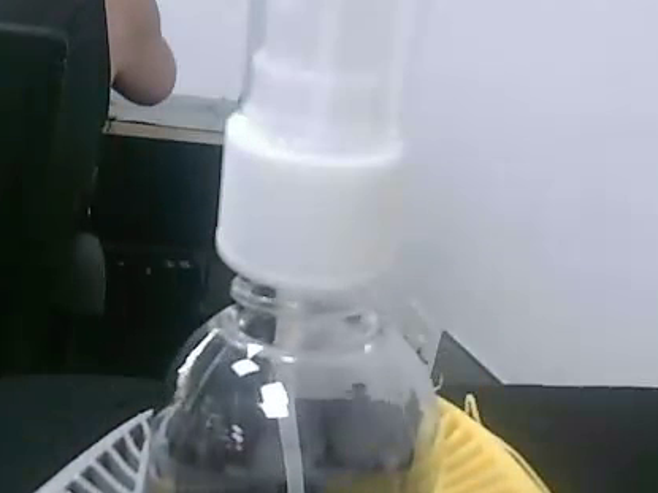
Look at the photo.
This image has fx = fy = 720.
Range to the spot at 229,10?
171.3 cm

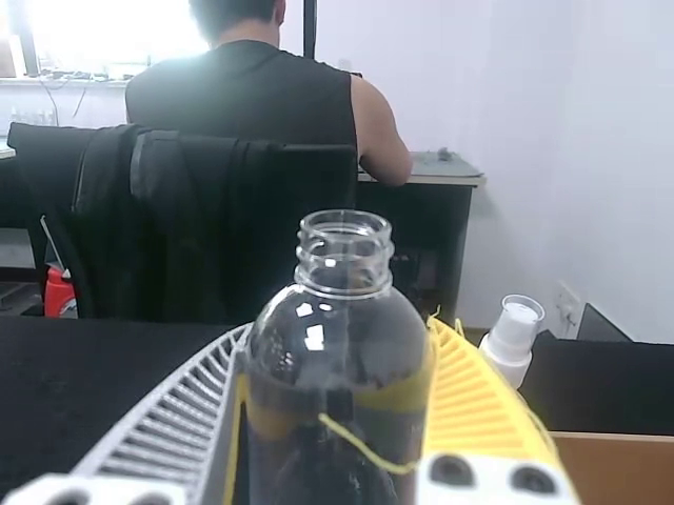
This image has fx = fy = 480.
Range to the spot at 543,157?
171.0 cm

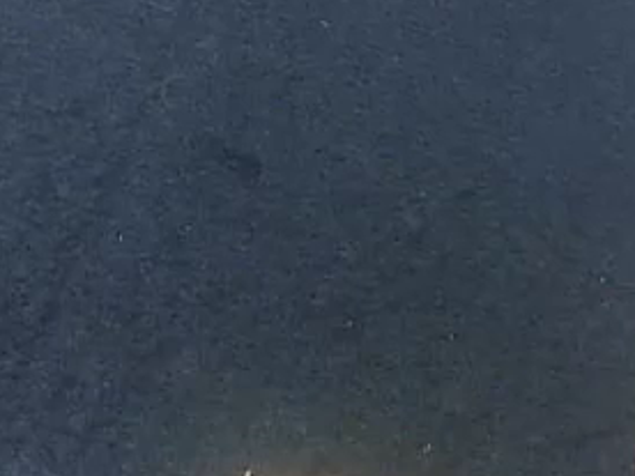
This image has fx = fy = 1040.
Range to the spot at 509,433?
23.8 cm

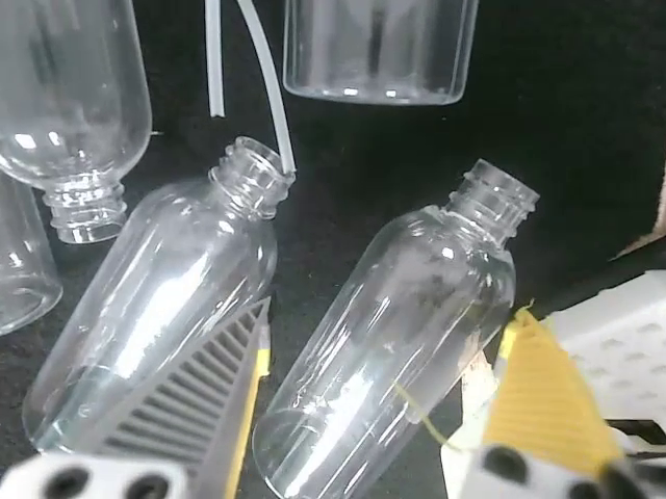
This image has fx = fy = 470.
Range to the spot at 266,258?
13.2 cm

